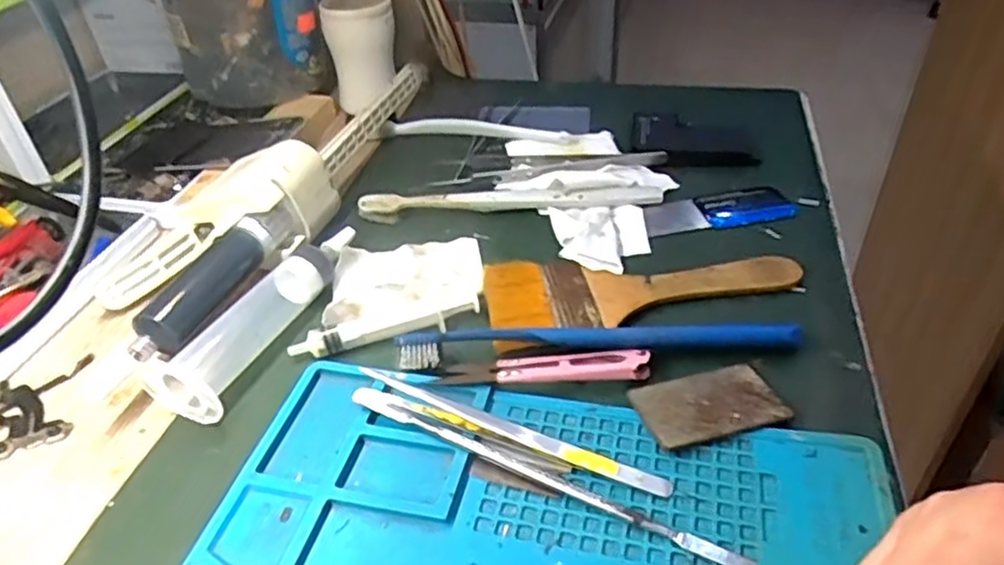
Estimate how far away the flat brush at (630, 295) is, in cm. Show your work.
Edges: (482, 291), (798, 285)
Physical size across the view ~ 16.4 cm
Apparent size = sqrt((798 - 482)**2 + (291 - 285)**2) = 316 px
Focal length ~ 700 px
Depth = focal length * physical size / apparent size = 700 * 16.4 / 316 = 36.3 cm
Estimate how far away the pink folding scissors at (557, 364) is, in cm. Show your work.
Edges: (446, 370), (650, 364)
Physical size across the view ~ 9.2 cm
Apparent size = sqrt((650 - 446)**2 + (370 - 364)**2) = 204 px
Depth = focal length * physical size / apparent size = 700 * 9.2 / 204 = 31.6 cm
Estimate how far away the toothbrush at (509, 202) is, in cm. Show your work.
Edges: (358, 210), (663, 200)
Physical size across the view ~ 18.9 cm
Apparent size = sqrt((663 - 358)**2 + (210 - 200)**2) = 305 px
Depth = focal length * physical size / apparent size = 700 * 18.9 / 305 = 43.4 cm
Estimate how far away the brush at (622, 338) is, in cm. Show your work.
Edges: (400, 351), (802, 328)
Physical size across the view ~ 18.5 cm
Apparent size = sqrt((802 - 400)**2 + (351 - 328)**2) = 403 px
Depth = focal length * physical size / apparent size = 700 * 18.5 / 403 = 32.1 cm
